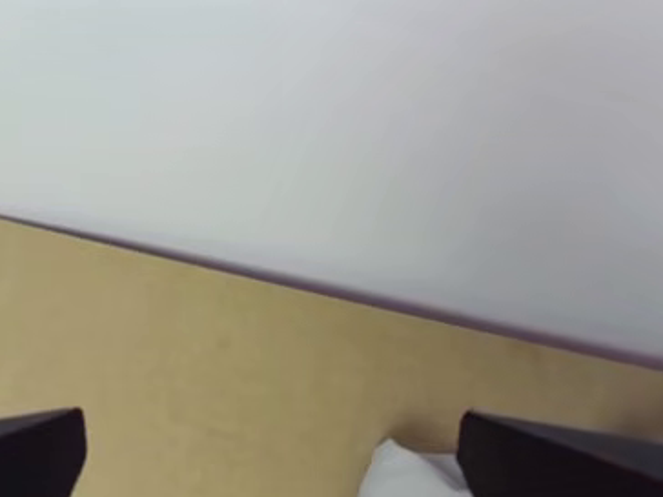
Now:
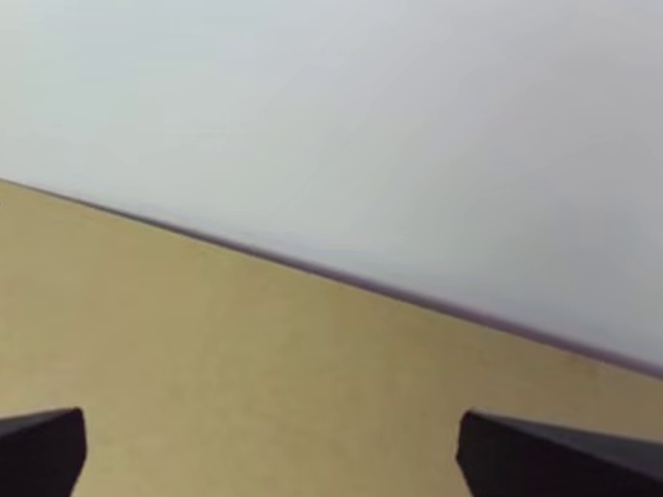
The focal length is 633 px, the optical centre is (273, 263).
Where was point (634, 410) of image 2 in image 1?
[586, 394]
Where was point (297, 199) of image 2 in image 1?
[217, 201]
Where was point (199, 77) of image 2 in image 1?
[105, 85]
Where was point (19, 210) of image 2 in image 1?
out of view
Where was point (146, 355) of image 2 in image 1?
[75, 368]
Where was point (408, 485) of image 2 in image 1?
[348, 484]
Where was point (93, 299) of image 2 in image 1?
[22, 314]
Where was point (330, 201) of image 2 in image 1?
[250, 201]
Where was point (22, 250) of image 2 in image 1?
out of view
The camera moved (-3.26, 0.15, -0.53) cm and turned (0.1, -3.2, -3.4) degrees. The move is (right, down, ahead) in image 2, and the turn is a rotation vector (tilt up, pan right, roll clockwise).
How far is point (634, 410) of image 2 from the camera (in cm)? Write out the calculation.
Match in image 1: (586, 394)
Lens distortion: too large to triangulate
Depth ≈ 55.3 cm
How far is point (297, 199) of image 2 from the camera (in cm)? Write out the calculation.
Match in image 1: (217, 201)
Lens distortion: small
With the camera's turn undone = (217, 201) rotated by (-0.1, 3.2, 3.4) degrees = (256, 200)
Parallax in x = 256 - 297 = -41 px
Pixels from centre = 256 - 273 = -17 px
Depth = (focal length · move right - pixels from centre · move ahead) / parallax = (633 · (-3.26) - (-17) · (-0.53)) / (-41) = (-2063.58 - 9.01) / (-41) = -2072.59 / (-41) = 50.6 cm
